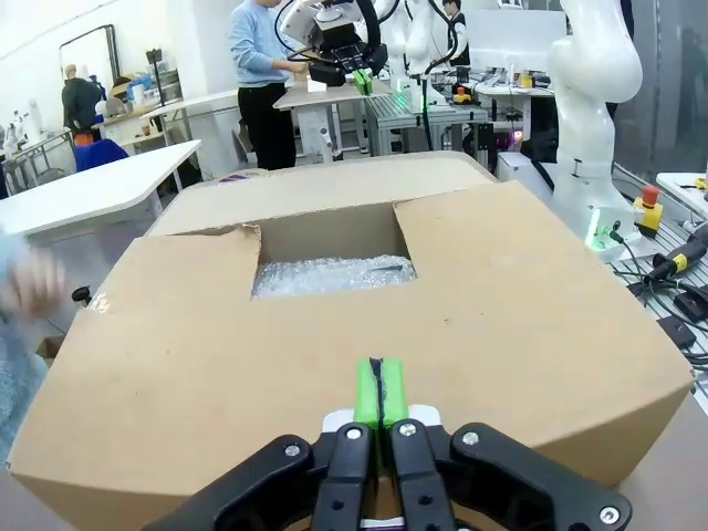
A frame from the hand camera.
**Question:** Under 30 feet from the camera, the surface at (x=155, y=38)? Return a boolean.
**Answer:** True

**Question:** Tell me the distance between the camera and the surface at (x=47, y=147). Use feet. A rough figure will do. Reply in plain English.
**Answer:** The surface at (x=47, y=147) appears at a camera distance of 14 feet.

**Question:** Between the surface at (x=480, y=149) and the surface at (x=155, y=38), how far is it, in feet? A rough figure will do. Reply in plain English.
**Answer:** The real-world distance between the surface at (x=155, y=38) and the surface at (x=480, y=149) is approximately 14 feet.

